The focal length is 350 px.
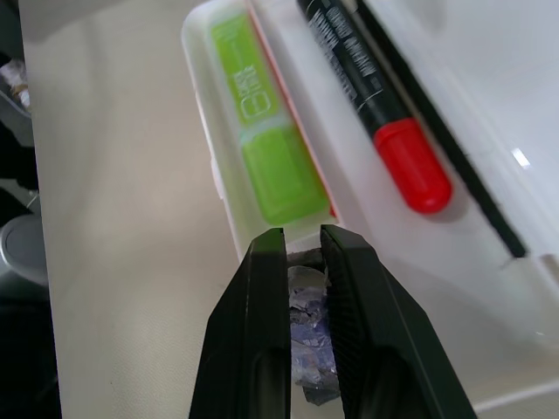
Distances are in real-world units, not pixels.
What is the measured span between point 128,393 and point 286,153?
0.120 meters

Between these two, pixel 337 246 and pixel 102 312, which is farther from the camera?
pixel 102 312

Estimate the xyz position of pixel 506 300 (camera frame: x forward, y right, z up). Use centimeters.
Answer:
(11.4, 7.8, -3.1)

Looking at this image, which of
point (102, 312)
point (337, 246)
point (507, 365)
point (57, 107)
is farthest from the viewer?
point (57, 107)

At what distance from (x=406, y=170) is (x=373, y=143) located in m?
0.019

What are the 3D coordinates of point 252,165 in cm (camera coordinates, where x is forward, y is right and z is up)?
(14.4, -0.9, 1.8)

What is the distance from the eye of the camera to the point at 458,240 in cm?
12.5

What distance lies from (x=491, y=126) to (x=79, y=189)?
0.197m

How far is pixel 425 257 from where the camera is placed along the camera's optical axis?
0.125 meters

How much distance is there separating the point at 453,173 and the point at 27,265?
0.353m

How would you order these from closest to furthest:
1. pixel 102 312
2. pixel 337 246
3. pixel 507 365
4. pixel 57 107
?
pixel 337 246, pixel 507 365, pixel 102 312, pixel 57 107

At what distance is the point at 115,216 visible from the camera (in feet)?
0.575

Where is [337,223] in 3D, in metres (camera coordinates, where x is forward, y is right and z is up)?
(0.134, 0.025, -0.005)

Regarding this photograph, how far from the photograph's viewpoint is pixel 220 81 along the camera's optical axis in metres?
0.164

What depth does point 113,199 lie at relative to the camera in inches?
7.04

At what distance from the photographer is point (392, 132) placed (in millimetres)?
129

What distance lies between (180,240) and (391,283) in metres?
0.113

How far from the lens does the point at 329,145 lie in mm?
149

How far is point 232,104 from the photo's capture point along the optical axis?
6.22 inches

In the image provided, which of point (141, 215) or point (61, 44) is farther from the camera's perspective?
point (61, 44)

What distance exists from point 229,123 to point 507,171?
11.4 cm

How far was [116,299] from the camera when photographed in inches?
6.27

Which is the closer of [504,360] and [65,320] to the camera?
[504,360]
